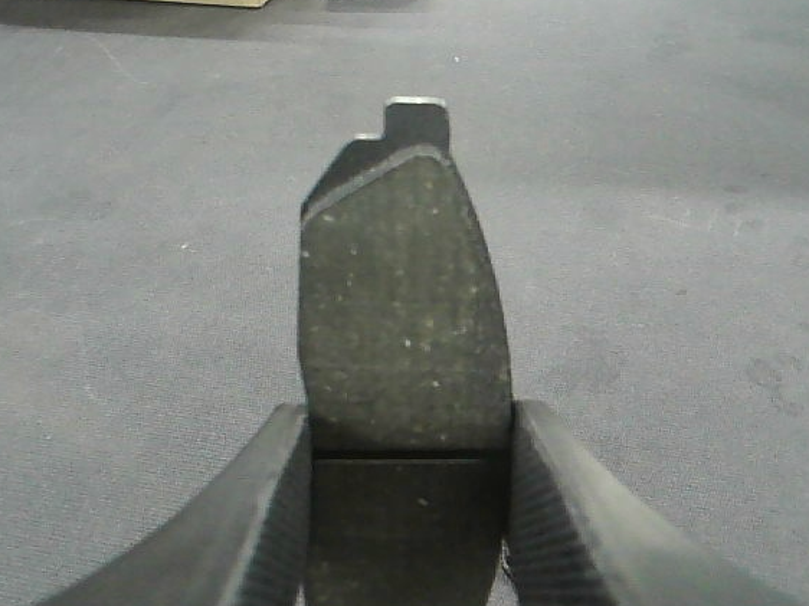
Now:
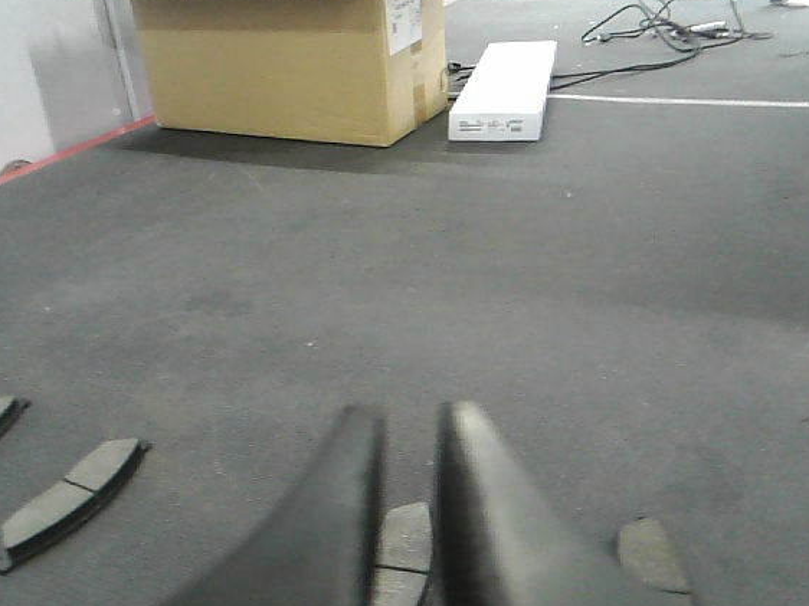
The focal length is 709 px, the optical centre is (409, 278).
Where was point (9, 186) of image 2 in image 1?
out of view
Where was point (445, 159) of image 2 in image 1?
[324, 20]
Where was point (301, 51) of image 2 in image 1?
out of view
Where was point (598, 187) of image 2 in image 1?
[486, 50]
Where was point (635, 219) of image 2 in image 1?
[523, 85]
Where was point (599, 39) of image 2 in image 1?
out of view
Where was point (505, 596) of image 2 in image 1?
on the gripper
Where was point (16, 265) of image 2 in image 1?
out of view
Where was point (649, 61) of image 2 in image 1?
out of view
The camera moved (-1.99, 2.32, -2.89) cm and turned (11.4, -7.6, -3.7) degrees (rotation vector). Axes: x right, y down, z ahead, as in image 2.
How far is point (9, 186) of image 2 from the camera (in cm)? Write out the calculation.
In image 1: out of view, so can't triangulate
Depth ≈ 104.5 cm
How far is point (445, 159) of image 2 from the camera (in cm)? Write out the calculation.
In image 1: (324, 20)
Lens distortion: small
Without the rotation = (324, 20) rotated by (-11.4, 7.6, 3.7) degrees = (432, 170)
Parallax in x = 432 - 445 = -13 px
Pixels from centre = 432 - 409 = 23 px
Depth = (focal length * move right - pixels from centre * move ahead) / parallax = (709 * (-1.99) - 23 * (-2.89)) / (-13) = (-1410.91 - (-66.47)) / (-13) = -1344.44 / (-13) = 103.4 cm
